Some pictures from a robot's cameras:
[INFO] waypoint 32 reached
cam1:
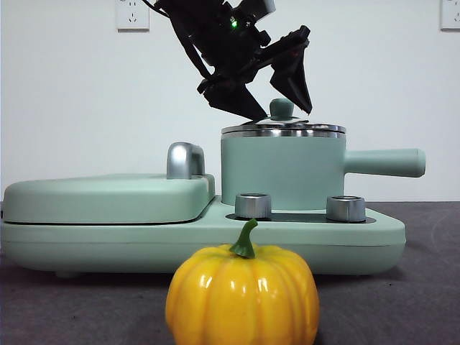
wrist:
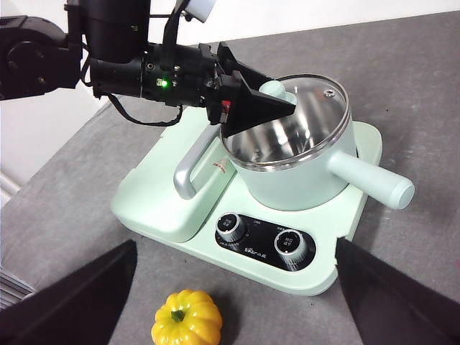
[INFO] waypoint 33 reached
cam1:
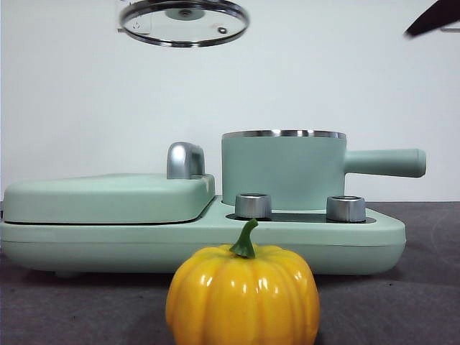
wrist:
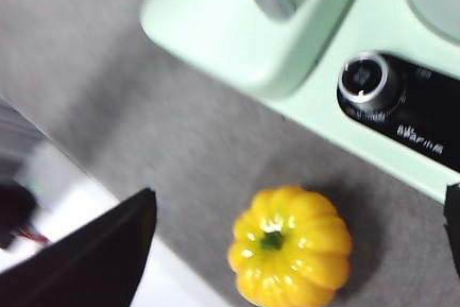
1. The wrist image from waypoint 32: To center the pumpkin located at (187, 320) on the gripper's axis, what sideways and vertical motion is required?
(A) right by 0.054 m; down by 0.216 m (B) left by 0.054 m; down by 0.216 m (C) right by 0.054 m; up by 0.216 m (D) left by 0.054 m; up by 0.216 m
B
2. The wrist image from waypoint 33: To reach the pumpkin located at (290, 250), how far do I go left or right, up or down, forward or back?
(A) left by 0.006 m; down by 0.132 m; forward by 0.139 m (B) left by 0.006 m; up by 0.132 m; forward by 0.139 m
A
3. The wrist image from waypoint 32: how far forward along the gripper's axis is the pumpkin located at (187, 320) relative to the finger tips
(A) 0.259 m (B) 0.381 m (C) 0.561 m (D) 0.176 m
D
